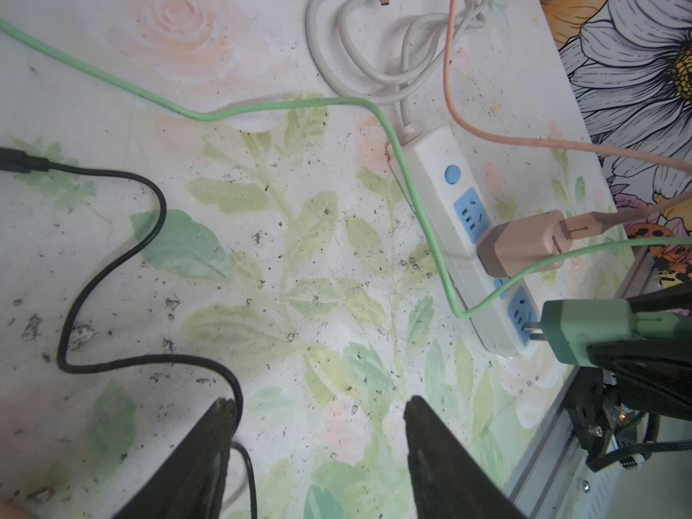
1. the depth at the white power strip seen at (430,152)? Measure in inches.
About 8.7 inches.
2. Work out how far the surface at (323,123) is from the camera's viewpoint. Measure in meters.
Roughly 0.207 meters.
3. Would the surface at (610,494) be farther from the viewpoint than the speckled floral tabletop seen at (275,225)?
Yes
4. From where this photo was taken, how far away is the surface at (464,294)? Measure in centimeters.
The surface at (464,294) sits about 25.1 centimeters away.
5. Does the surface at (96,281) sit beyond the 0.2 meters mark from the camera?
No
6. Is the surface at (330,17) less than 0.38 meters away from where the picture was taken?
Yes
